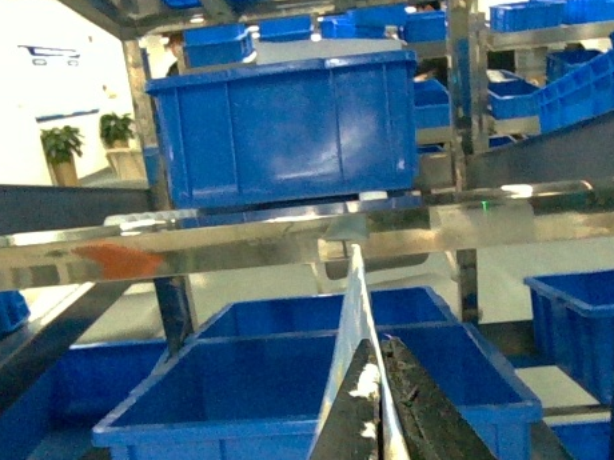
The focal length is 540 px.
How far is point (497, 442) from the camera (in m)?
0.550
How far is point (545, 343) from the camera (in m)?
1.110
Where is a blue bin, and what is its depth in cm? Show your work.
Pixel: (280, 132)
Endpoints: (163, 144), (413, 118)
Size in pixels = sqrt((413 - 163)^2 + (144 - 118)^2) = 251 px
True size: about 32.3 cm
Depth = focal length * true size / size in pixels = 540 * 32.3 / 251 = 69.5 cm
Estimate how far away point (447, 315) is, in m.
0.938
